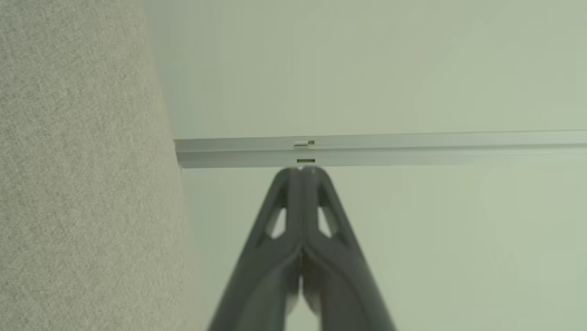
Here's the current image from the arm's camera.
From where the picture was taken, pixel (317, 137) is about 0.78 meters away.
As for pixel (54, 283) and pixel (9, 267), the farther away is pixel (54, 283).
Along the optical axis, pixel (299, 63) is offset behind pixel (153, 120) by 0.33 meters.
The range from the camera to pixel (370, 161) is 0.80 meters.
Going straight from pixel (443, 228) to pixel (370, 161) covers 0.22 meters.
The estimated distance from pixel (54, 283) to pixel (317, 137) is 0.59 meters.
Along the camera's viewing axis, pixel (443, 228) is 0.88 meters out.
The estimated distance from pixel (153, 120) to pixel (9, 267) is 0.20 meters.
